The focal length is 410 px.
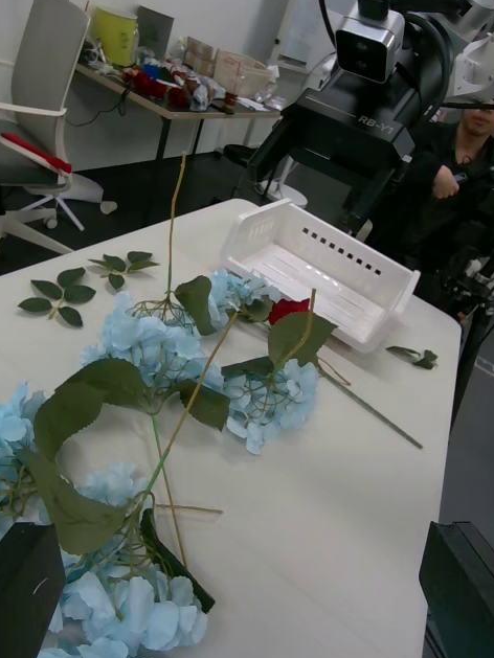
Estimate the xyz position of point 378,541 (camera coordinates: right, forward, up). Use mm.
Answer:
(162, 503, -262)

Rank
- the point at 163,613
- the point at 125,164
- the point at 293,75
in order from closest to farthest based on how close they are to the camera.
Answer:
1. the point at 163,613
2. the point at 125,164
3. the point at 293,75

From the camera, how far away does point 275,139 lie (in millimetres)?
346

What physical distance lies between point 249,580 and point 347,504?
0.172m

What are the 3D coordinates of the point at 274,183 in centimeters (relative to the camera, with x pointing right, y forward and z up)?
(24.9, 369.1, 131.3)

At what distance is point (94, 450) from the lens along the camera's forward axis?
0.466 meters

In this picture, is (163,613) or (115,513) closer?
(163,613)

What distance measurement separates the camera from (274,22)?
337.7 centimetres

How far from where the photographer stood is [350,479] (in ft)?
1.842

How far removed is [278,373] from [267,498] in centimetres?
15.8

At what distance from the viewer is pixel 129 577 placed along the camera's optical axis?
329mm

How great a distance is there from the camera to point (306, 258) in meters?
1.032

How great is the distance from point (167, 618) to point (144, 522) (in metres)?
0.077

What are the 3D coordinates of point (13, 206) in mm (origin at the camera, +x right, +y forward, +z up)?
(-1194, 2070, 627)

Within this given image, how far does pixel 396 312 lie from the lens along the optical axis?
2.553ft

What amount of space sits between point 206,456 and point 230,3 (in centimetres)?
339.0

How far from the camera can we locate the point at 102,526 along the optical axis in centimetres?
33.8

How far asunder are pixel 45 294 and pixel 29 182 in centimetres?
114.3

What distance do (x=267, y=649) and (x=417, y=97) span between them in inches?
19.92

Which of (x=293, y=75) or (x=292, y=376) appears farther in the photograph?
(x=293, y=75)

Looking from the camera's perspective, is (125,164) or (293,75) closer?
(125,164)

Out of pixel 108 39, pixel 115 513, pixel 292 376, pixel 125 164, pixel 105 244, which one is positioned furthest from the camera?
pixel 125 164

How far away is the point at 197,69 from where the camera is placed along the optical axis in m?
2.703
